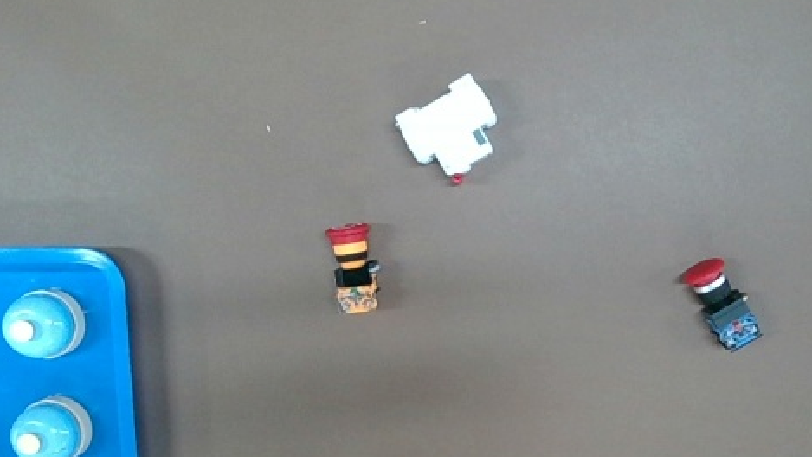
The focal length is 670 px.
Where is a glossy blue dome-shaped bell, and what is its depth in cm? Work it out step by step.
Pixel: (44, 322)
Edge pixels: (43, 291), (43, 357)
Size in pixels = 357 − 291 = 66 px
Real size ≈ 5.9 cm
Depth = focal length × real size / size in pixels = 670 × 5.9 / 66 = 59.9 cm
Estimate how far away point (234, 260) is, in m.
0.617
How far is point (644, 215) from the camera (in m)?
0.602
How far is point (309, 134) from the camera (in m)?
0.601
